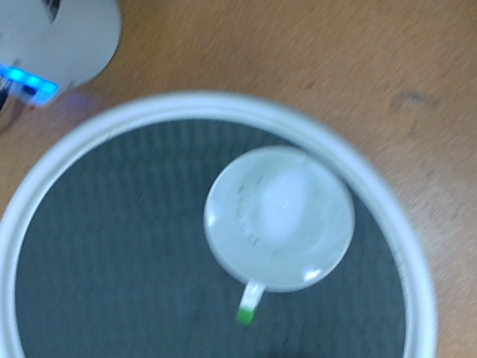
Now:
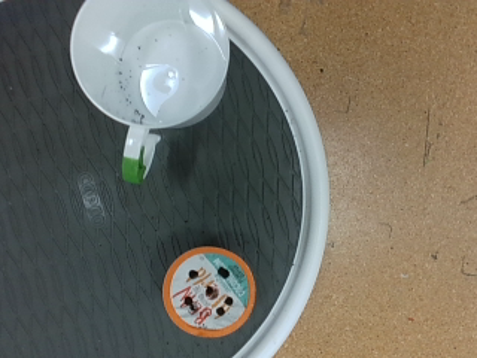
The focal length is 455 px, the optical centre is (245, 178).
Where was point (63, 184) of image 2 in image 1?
[177, 288]
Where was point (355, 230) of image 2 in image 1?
[452, 337]
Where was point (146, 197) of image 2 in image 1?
hidden
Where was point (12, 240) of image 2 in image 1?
[127, 333]
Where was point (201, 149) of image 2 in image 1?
hidden
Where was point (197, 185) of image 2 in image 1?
[299, 309]
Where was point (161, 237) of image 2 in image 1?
[260, 353]
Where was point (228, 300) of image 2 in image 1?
out of view
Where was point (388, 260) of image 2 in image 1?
out of view
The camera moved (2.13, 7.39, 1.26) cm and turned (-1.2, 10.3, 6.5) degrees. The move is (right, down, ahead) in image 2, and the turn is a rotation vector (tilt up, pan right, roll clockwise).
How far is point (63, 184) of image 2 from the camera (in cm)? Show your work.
In image 1: (177, 288)
Lens distortion: small
With the camera's turn undone = (177, 288) rotated by (1.2, -10.3, -6.5) degrees = (104, 294)
Parallax in y = 294 - 184 = 110 px
Pixels from centre = 294 - 178 = 116 px
Depth = (focal length * move down - pixels from centre * move ahead) / parallax = (455 * 7.39 - 116 * 1.26) / 110 = (3362.45 - 146.16) / 110 = 3216.29 / 110 = 29.2 cm
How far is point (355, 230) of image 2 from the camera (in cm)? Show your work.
In image 1: (452, 337)
Lens distortion: small
With the camera's turn undone = (452, 337) rotated by (1.2, -10.3, -6.5) degrees = (374, 298)
Parallax in y = 298 - 230 = 68 px
Pixels from centre = 298 - 178 = 120 px
Depth = (focal length * move down - pixels from centre * move ahead) / parallax = (455 * 7.39 - 120 * 1.26) / 68 = (3362.45 - 151.2) / 68 = 3211.25 / 68 = 47.2 cm
